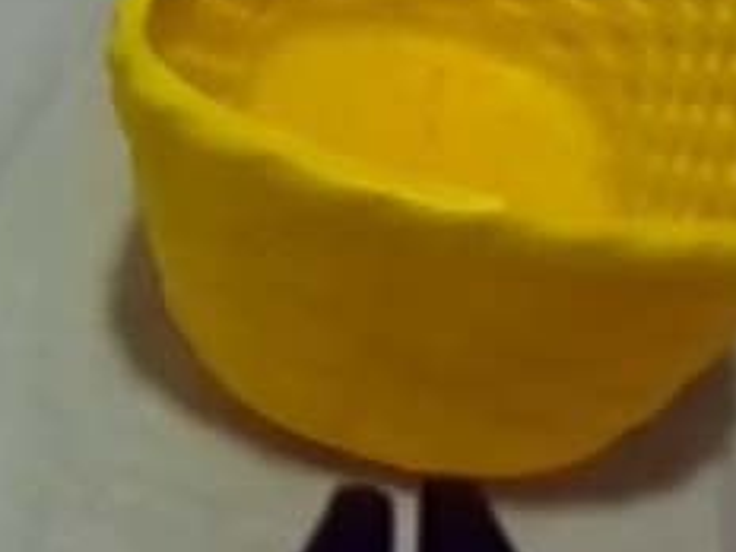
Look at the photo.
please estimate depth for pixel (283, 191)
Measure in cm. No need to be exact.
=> 24 centimetres.
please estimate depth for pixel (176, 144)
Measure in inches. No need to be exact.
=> 10 inches.
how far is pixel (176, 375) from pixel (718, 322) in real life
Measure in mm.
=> 145 millimetres.
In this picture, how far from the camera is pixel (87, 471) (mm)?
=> 304 millimetres.
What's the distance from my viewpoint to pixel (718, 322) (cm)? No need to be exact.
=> 27 centimetres.
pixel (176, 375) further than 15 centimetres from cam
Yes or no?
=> Yes.
